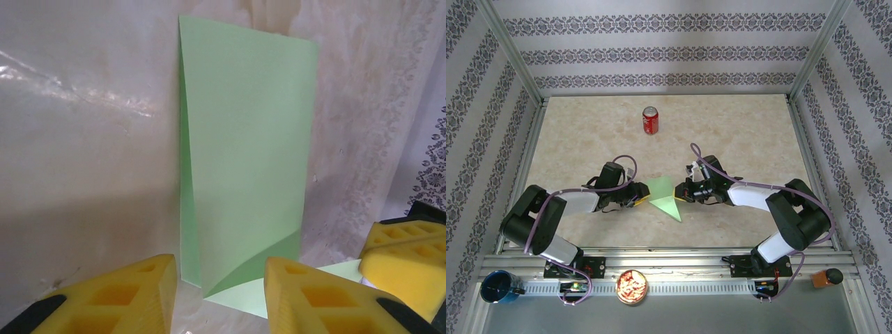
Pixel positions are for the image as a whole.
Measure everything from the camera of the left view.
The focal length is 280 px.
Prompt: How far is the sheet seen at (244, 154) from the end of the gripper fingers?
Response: Approximately 4.9 cm.

